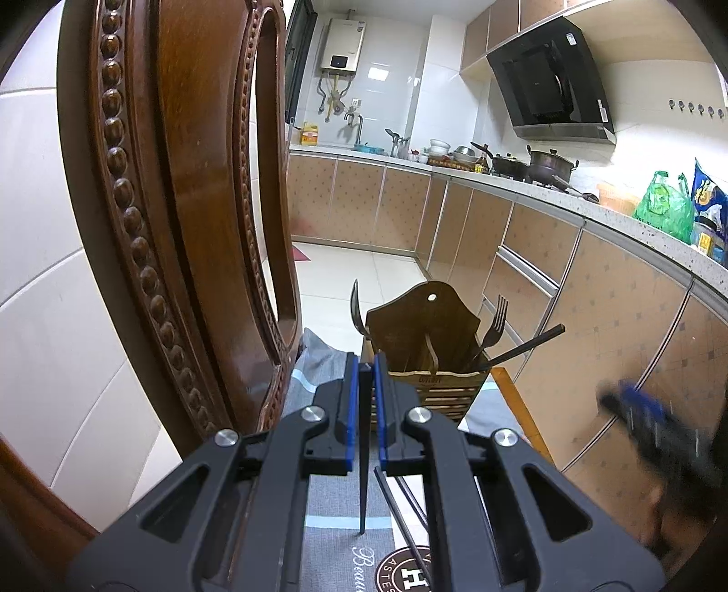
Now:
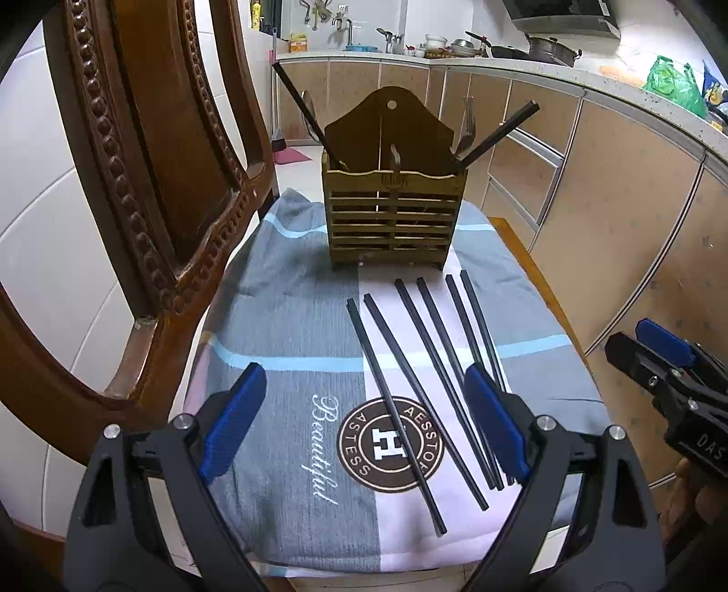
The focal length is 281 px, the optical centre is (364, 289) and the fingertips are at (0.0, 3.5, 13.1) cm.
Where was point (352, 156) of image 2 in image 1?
[389, 342]
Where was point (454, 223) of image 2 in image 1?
[470, 403]
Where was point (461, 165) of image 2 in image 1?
[487, 364]
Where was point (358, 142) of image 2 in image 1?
[397, 330]
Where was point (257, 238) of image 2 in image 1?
[287, 398]
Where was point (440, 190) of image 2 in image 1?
[465, 384]
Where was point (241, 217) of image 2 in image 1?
[280, 389]
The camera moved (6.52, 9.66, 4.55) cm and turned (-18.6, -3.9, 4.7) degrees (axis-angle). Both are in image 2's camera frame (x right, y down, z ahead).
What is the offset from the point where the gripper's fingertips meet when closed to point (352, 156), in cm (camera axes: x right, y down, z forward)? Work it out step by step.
In image 1: (389, 342)
Lens distortion: too large to triangulate
Estimated depth: about 28.2 cm
Right of the camera: about -1.3 cm
Down from the camera: about -14.5 cm
Offset = (right, down, depth) - fingertips = (-1.3, -14.5, 28.2) - (0.0, 3.5, 13.1) = (-1.3, -18.0, 15.1) cm
Would closing now pinch that exact spot? no
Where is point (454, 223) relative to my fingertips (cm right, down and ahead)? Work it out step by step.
In image 1: (470, 403)
Lens distortion: too large to triangulate
Estimated depth: about 28.7 cm
Right of the camera: about 9.7 cm
Down from the camera: about -7.1 cm
Offset = (right, down, depth) - fingertips = (9.7, -7.1, 28.7) - (0.0, 3.5, 13.1) = (9.7, -10.6, 15.6) cm
Would closing now pinch that exact spot? no
